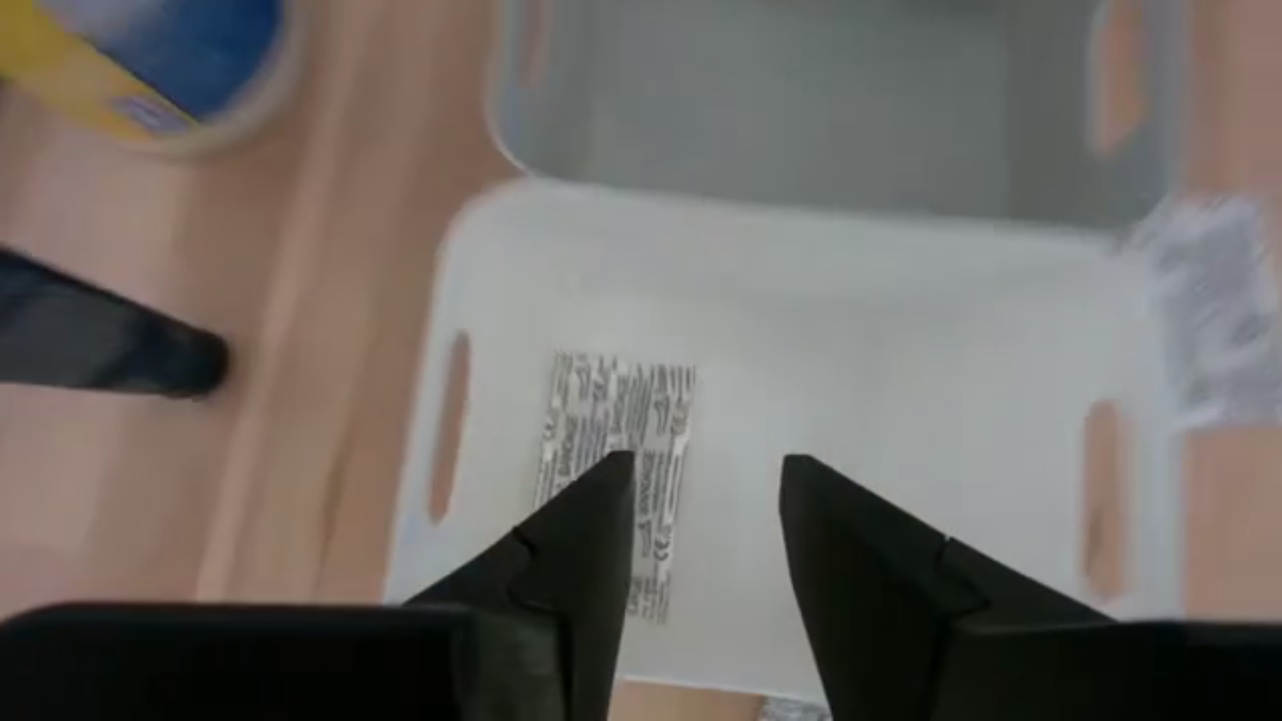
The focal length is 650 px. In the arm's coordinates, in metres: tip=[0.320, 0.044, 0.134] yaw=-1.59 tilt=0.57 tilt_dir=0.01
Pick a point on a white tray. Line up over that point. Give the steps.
White tray: pixel (910, 347)
Spot straight below the gripper: (683, 498)
Gap right in the picture ≈ 0.086 m
Gap up in the picture ≈ 0.056 m
Picture right, in the arm's axes = (cos(yaw), sin(yaw)) = (cos(-1.59), sin(-1.59)) = (-0.019, -1.000)
Picture up, in the arm's axes = (-sin(yaw), cos(yaw)) = (1.000, -0.019)
Move = gap right · picture right + gap up · picture up = 0.086 · (-0.019, -1.000) + 0.056 · (1.000, -0.019) = (0.054, -0.087) m
New position = tip + move = (0.320, 0.044) + (0.054, -0.087) = (0.374, -0.043) m
Distance to move = √(0.054² + (-0.087)²) = 0.102 m
Lined up to begin with (within 0.02 m)? 0.102 ≥ 0.02, so no
